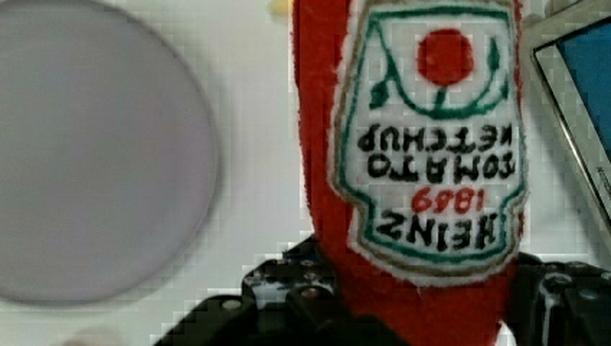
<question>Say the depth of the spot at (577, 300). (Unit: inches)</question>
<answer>4.2 in</answer>
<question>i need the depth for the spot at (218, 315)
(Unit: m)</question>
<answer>0.100 m</answer>
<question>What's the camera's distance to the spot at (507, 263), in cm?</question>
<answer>12.9 cm</answer>
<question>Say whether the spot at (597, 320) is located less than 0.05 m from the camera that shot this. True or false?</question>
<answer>false</answer>
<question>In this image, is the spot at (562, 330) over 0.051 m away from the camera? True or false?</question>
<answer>true</answer>
